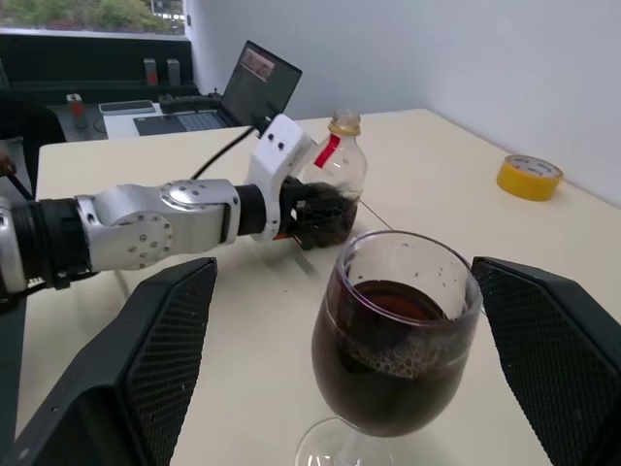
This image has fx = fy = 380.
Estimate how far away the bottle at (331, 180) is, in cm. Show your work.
Real size ≈ 14.0 cm
Edge pixels: (319, 247), (345, 110)
Apparent size = √((345 - 319)² + (247 - 110)²) = 139 px
Distance from the camera = focal length · real size / apparent size = 380 · 14.0 / 139 = 38.3 cm
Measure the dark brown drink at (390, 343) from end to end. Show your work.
Real size ≈ 6.9 cm
Edge pixels: (364, 432), (408, 286)
Apparent size = √((408 - 364)² + (432 - 286)²) = 152 px
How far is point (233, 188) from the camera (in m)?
0.325
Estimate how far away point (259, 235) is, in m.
0.352
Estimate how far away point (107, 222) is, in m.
0.266
